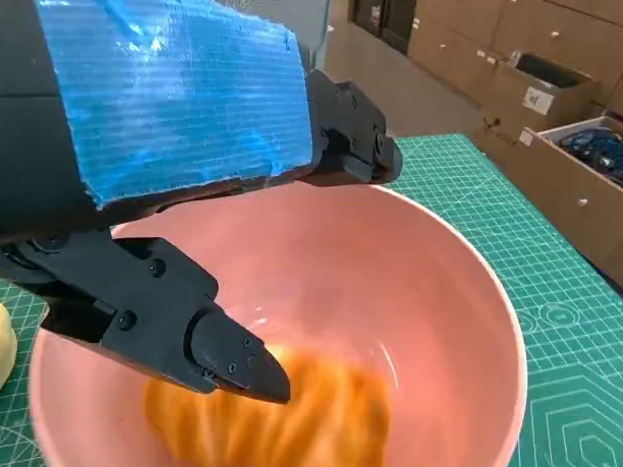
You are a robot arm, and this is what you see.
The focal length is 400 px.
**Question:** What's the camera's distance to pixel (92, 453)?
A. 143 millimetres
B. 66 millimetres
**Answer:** A

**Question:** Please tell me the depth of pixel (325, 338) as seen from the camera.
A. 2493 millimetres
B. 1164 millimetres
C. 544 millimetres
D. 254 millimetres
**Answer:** D

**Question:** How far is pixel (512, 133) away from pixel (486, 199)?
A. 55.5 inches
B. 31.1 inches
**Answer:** A

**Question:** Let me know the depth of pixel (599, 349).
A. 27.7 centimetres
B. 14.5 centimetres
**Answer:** A

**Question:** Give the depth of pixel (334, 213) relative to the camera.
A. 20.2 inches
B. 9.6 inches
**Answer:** B

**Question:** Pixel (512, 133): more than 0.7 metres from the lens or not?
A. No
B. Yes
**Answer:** B

